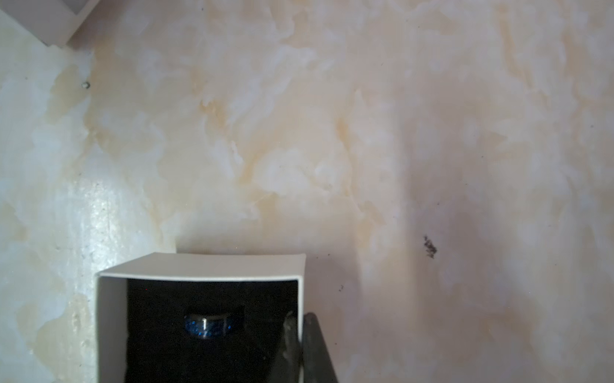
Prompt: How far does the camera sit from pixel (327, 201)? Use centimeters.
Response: 14.4 centimeters.

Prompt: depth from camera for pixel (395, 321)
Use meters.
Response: 0.148 meters.

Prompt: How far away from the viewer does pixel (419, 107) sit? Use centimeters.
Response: 15.8 centimeters.

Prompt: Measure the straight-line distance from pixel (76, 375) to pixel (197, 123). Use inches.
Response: 5.1 inches.

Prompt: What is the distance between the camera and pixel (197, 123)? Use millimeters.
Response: 132 millimeters.

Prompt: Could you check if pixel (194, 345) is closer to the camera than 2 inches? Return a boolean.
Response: False

